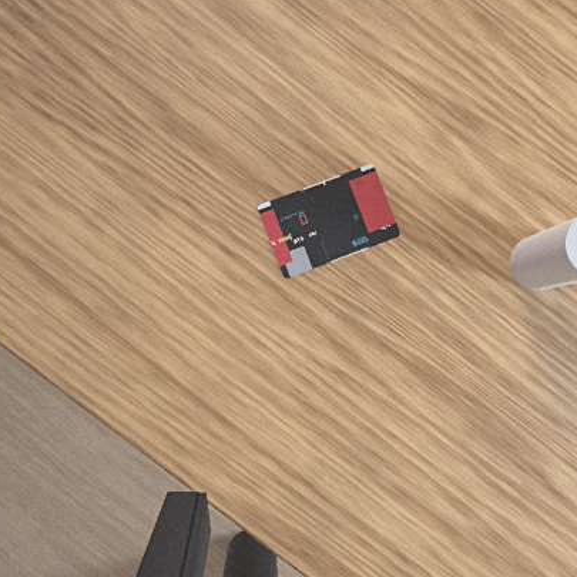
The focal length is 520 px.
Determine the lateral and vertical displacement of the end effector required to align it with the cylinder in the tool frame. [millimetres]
right by 128mm, up by 5mm
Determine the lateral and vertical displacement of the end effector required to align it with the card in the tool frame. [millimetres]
left by 5mm, up by 2mm
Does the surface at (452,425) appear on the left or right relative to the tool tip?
right
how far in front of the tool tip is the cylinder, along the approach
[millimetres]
184mm
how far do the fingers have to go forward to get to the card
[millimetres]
251mm
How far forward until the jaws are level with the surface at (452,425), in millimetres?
186mm
